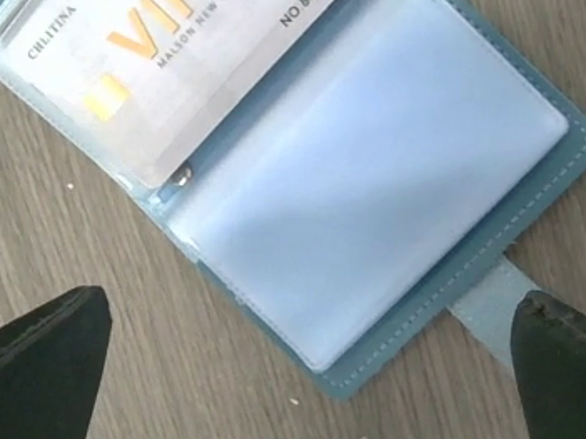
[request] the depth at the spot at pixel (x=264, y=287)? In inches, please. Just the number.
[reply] 7.9
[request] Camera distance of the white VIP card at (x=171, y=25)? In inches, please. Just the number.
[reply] 7.4
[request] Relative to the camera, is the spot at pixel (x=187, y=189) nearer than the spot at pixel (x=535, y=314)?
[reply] No
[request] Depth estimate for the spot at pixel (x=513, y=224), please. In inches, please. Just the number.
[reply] 7.5
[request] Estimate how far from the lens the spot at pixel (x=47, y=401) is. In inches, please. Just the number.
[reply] 4.7
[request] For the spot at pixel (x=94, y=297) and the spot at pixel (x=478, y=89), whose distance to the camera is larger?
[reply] spot at pixel (x=478, y=89)
